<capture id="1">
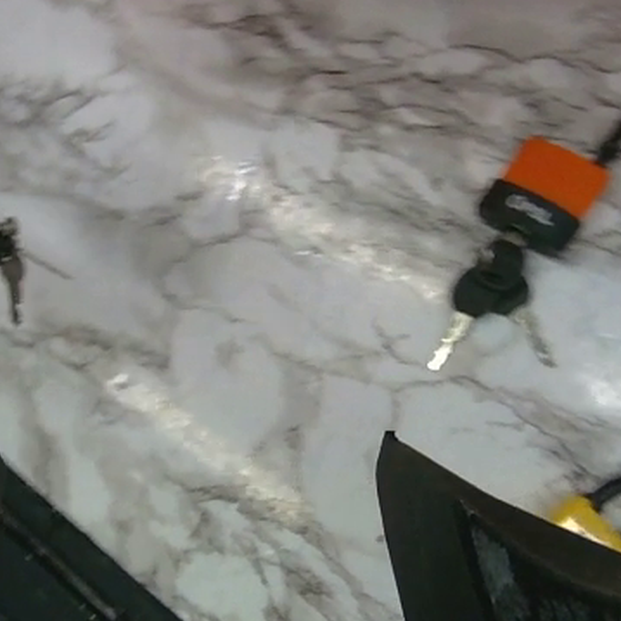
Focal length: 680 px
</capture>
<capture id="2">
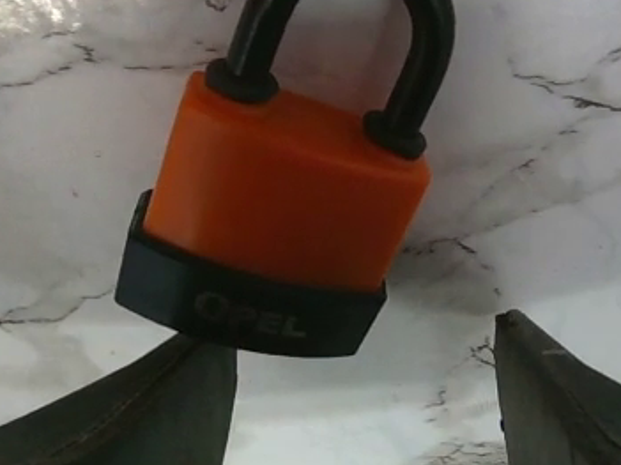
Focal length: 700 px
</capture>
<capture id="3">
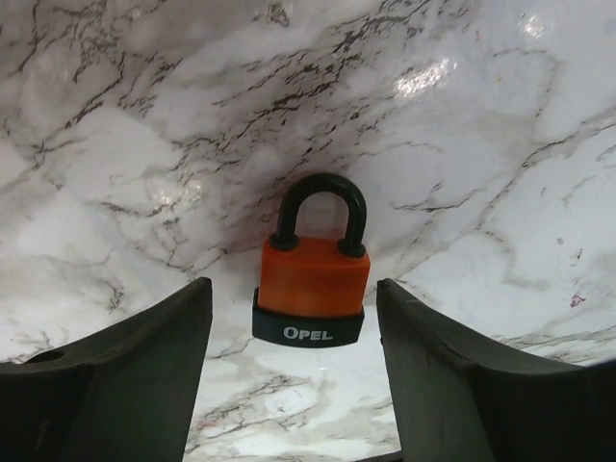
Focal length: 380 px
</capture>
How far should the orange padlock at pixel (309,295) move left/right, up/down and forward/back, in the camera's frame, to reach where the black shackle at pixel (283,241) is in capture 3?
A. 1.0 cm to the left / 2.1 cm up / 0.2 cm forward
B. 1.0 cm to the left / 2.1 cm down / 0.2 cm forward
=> A
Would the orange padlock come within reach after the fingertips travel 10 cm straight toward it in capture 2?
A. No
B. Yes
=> B
